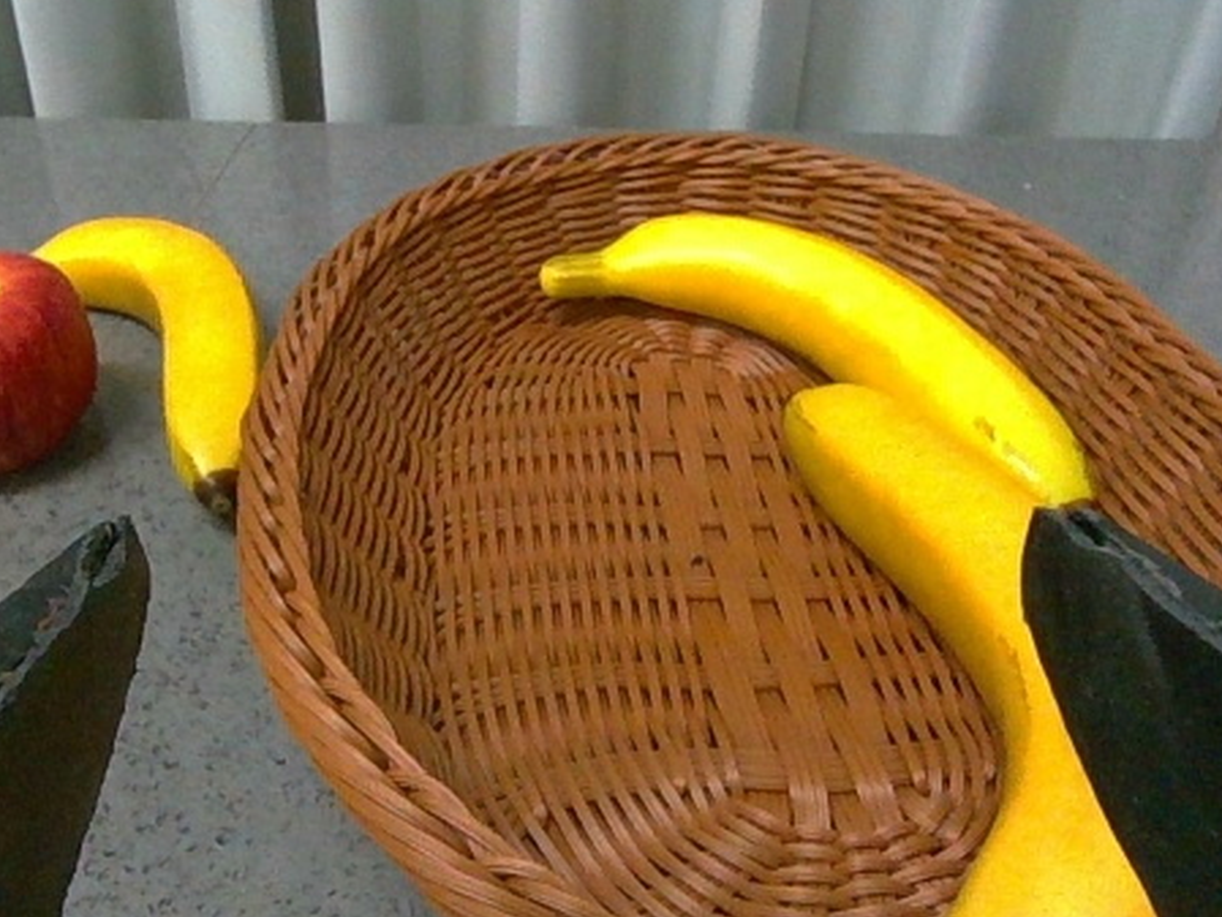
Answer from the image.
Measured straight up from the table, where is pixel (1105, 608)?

166 mm.

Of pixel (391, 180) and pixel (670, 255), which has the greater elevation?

Pixel (670, 255).

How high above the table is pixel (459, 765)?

16 mm.

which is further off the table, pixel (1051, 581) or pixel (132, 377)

Pixel (1051, 581).

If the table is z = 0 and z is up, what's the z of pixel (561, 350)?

16 mm.

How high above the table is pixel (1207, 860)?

156 mm.

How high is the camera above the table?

231 mm.

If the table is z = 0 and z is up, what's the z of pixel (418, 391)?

26 mm.

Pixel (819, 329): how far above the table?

39 mm.

